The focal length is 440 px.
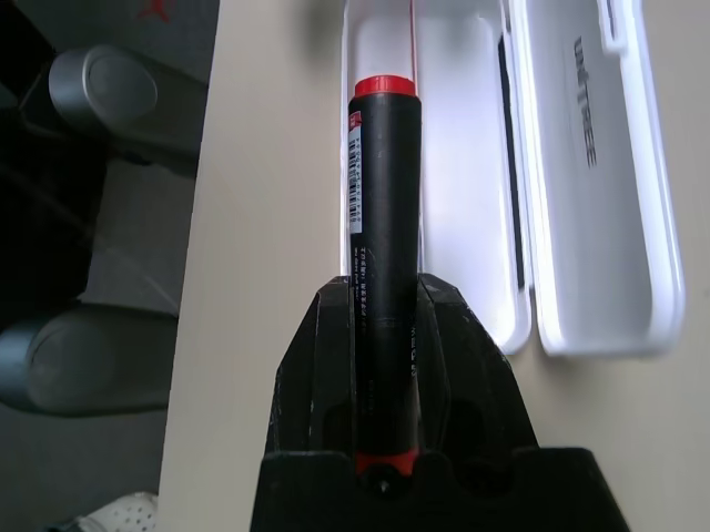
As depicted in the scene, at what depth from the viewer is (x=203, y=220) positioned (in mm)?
231

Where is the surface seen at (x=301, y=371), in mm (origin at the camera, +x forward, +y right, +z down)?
(88, -10, 22)

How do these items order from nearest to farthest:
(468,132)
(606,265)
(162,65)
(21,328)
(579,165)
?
(606,265), (579,165), (468,132), (21,328), (162,65)

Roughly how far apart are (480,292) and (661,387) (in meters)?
0.093

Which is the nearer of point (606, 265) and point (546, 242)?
point (606, 265)

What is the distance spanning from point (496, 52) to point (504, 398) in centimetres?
21.6

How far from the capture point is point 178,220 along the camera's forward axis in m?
1.072

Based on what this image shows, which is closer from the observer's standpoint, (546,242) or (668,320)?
(668,320)

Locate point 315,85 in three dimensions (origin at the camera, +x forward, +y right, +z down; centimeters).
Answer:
(24.3, -1.8, -10.0)

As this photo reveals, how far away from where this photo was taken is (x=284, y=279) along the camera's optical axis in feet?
0.729

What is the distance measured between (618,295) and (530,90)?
127mm

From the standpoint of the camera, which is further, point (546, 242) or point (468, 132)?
point (468, 132)

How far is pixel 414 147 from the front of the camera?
11.2cm

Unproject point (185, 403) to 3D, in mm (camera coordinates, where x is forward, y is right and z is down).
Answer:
(213, -80, 68)

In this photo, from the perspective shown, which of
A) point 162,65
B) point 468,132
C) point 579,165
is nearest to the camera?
point 579,165

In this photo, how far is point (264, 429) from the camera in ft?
0.685

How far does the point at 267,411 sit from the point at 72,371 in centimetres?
21.9

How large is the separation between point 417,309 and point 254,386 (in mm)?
128

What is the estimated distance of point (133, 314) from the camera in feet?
1.260

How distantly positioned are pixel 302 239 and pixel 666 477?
0.200 meters

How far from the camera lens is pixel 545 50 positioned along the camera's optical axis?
20.2 cm

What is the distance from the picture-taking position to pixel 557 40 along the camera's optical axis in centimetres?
19.1

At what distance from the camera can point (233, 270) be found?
0.225m
